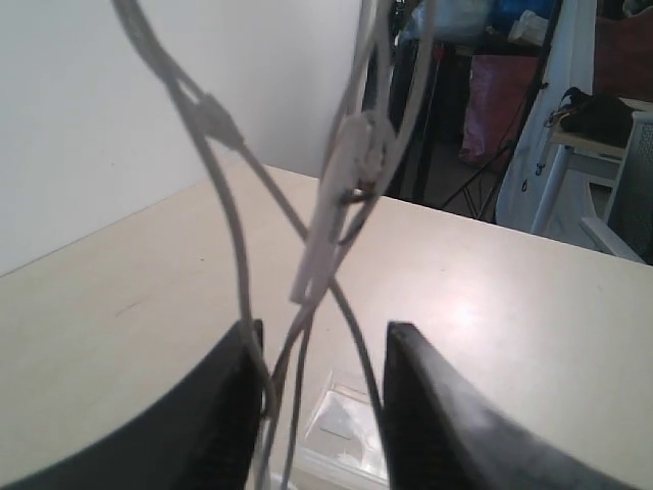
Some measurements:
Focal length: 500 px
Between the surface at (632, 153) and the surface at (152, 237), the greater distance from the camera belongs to the surface at (632, 153).
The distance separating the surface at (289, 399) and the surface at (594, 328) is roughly 367 millimetres.
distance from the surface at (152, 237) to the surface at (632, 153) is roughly 982 millimetres
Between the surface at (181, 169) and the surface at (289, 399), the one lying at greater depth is the surface at (181, 169).
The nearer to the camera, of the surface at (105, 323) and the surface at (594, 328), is the surface at (105, 323).
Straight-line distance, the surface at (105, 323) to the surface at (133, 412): 122 millimetres.
